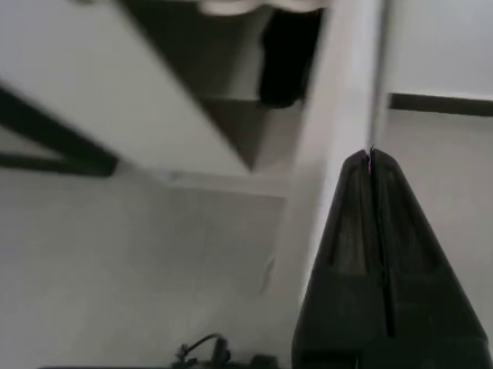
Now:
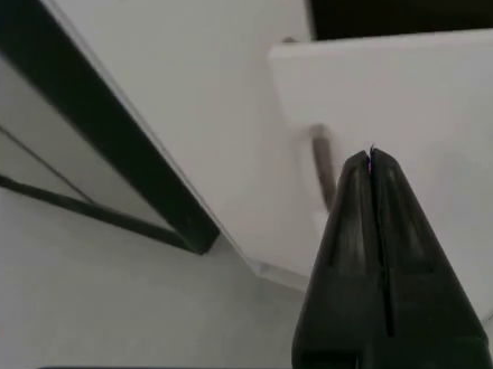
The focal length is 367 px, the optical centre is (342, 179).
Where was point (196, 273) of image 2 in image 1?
[106, 195]
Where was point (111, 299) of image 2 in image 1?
[25, 236]
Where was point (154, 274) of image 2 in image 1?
[62, 204]
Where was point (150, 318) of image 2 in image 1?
[71, 244]
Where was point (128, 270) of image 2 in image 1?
[34, 206]
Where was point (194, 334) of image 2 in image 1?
[118, 249]
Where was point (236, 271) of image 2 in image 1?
[145, 185]
